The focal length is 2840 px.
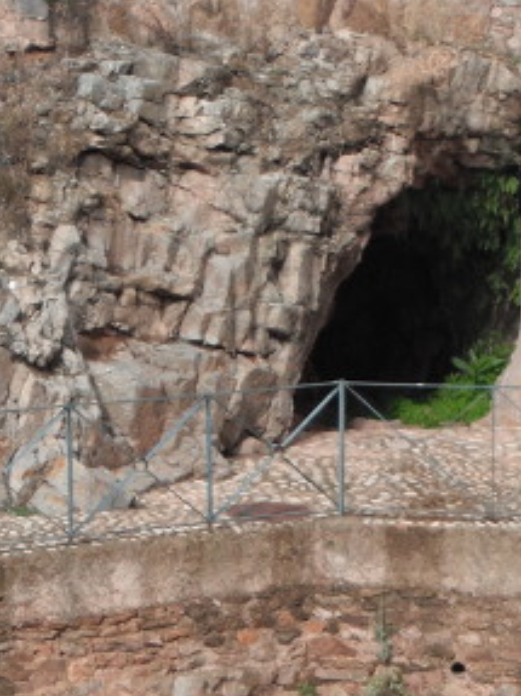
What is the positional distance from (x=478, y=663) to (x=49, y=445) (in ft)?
10.4

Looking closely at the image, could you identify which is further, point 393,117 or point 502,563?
point 393,117

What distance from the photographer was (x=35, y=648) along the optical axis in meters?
16.8

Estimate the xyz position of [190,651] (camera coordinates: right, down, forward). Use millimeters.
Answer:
(-425, 1831, 17159)

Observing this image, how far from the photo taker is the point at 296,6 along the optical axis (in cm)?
2040

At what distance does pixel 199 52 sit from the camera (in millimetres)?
20071

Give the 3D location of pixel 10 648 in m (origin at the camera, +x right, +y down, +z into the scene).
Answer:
(-1.47, 1.77, 16.74)

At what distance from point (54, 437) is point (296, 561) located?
2.01 m

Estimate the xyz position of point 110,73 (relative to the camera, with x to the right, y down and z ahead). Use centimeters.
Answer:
(-104, -190, 1966)

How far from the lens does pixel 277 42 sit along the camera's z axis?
20.3m

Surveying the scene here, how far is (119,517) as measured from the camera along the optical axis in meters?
17.7

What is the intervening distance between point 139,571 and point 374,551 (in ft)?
4.80

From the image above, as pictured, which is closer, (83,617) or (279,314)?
(83,617)

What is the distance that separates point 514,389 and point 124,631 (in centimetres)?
353

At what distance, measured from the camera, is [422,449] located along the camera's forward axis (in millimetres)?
19139

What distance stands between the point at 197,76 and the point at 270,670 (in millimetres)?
4588

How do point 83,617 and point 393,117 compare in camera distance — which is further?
point 393,117

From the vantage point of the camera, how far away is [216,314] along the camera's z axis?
64.2ft

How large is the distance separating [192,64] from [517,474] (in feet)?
12.4

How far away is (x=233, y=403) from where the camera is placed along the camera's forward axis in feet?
64.0

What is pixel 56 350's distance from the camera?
1880cm
